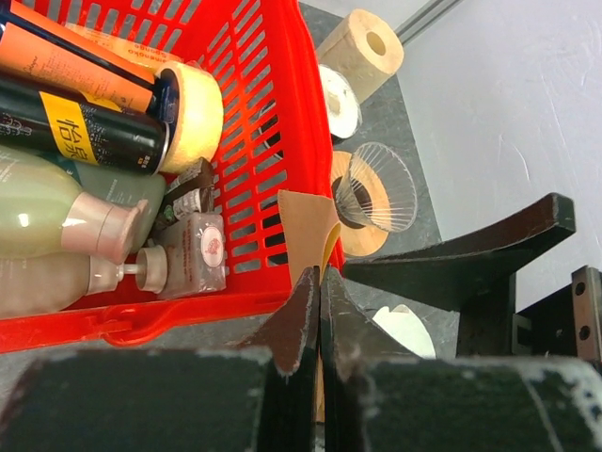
Question: Quick one: depth of point 87,208 (inches)?
Answer: 12.3

Question: Point 293,35 to point 503,189, how far (inches)?
Answer: 21.7

Question: How far off is point 503,189 from whoever took this picture (inches)?
Answer: 28.3

Question: camera to point 213,376 distance pls
Give it in inches.
Answer: 1.3

Question: Which is further off, point 293,35 or point 411,56?
Answer: point 411,56

